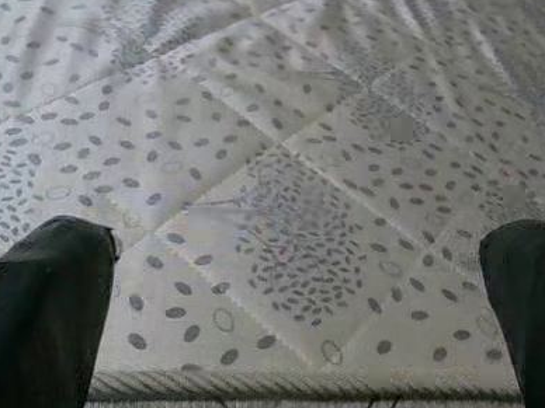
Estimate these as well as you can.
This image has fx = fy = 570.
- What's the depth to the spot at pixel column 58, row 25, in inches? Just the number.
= 13.5
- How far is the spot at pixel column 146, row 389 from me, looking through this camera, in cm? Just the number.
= 21.6
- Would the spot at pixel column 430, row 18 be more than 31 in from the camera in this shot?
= no
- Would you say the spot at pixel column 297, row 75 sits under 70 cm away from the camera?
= yes
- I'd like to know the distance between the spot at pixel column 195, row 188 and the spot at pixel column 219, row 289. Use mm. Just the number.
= 59
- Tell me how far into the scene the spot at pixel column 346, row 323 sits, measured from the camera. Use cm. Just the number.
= 25.9
